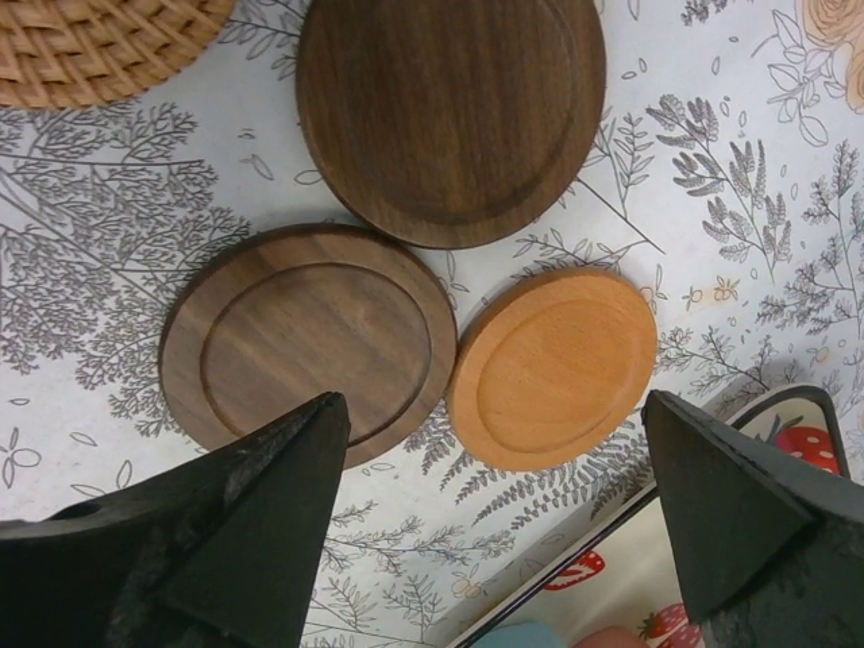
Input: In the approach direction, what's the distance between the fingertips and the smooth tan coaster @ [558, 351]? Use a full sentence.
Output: Along where the gripper points, the separation between its tips and the smooth tan coaster @ [558, 351] is 5.3cm.
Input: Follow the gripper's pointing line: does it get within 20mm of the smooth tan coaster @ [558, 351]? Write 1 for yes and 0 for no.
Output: 0
